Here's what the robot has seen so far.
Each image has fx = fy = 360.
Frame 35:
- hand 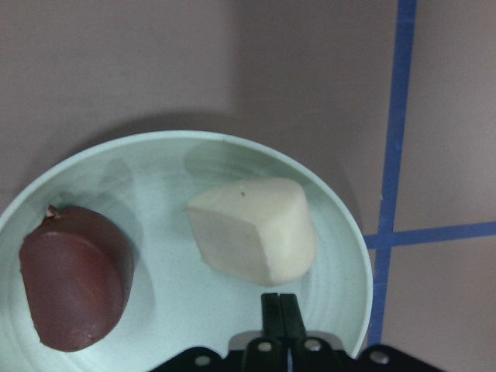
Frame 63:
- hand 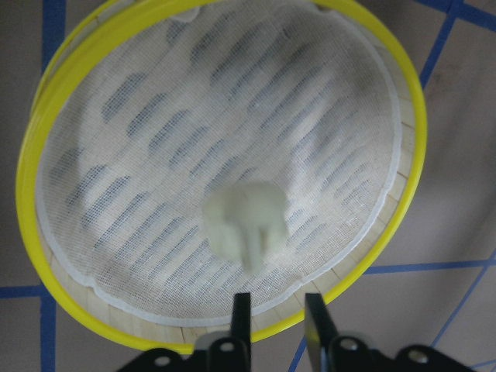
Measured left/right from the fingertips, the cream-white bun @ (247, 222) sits 1.4 cm to the left.
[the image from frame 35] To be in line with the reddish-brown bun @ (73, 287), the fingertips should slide 8.7 cm to the left.
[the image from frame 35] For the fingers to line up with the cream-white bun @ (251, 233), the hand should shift 1.2 cm to the left.
